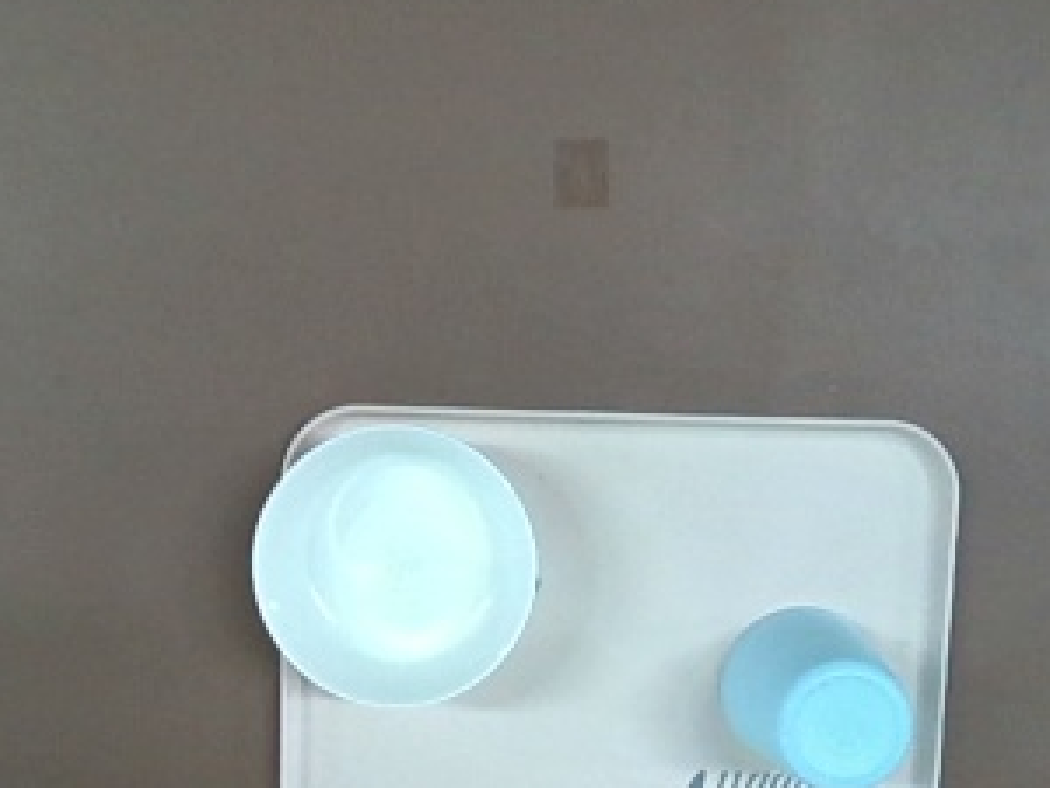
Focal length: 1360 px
Who is nearer to the camera, the tray or the matte light blue tumbler?
(a) the matte light blue tumbler
(b) the tray
(a)

0.2 meters wide hole, the white bowl pass or not
(a) No
(b) Yes
(b)

From this photo, how wide is the matte light blue tumbler?
(a) 0.061 meters
(b) 0.033 meters
(a)

Where along the depth axis is the white bowl, counting from the camera?
(a) 2.349 meters
(b) 0.603 meters
(c) 1.191 meters
(d) 4.634 meters
(b)

